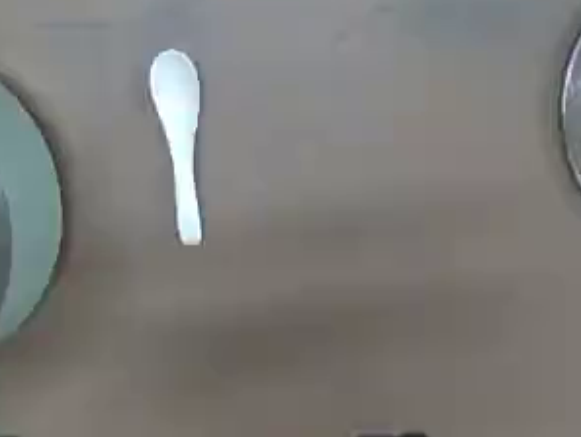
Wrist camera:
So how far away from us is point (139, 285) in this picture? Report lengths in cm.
Approx. 58.9 cm
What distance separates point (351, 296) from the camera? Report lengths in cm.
Approx. 60.0 cm
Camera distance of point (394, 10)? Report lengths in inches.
Approx. 22.2 in
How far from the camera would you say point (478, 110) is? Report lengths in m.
Approx. 0.580 m
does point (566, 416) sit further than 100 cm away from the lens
No
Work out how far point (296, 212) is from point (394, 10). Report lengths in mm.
Approx. 167 mm
